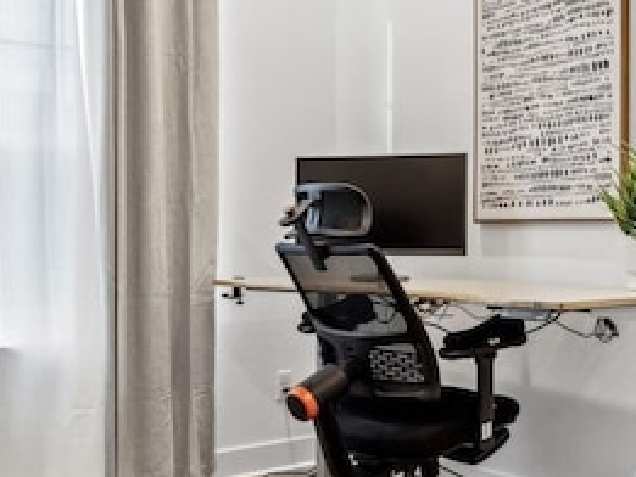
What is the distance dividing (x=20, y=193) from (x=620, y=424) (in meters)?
2.21

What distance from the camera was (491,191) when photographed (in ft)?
12.0

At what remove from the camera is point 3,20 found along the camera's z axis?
320 cm

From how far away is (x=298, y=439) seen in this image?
4.14 meters

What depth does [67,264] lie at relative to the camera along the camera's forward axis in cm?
332

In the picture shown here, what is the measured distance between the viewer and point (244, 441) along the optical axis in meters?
3.96

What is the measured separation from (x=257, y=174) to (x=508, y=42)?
116 cm

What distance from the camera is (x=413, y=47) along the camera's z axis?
13.0ft

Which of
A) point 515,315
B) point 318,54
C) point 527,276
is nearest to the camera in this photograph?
point 515,315

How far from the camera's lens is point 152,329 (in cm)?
350

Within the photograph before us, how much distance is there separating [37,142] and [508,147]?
1736mm

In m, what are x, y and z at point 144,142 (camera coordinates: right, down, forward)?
(-0.66, -0.37, 3.50)

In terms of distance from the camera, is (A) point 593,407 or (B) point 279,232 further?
(B) point 279,232

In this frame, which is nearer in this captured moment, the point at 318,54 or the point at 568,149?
the point at 568,149

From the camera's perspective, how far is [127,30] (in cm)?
350

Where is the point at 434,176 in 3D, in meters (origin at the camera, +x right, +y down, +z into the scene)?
(0.42, -0.23, 3.48)

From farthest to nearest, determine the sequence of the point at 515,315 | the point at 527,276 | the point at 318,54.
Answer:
1. the point at 318,54
2. the point at 527,276
3. the point at 515,315

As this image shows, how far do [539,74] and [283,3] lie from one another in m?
1.22

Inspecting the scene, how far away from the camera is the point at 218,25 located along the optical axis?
3.74 metres

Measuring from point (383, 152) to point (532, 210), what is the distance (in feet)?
2.63

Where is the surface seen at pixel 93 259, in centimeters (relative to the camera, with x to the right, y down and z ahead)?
(-82, 7, 333)

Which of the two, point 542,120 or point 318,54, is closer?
point 542,120

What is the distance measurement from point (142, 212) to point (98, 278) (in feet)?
1.03
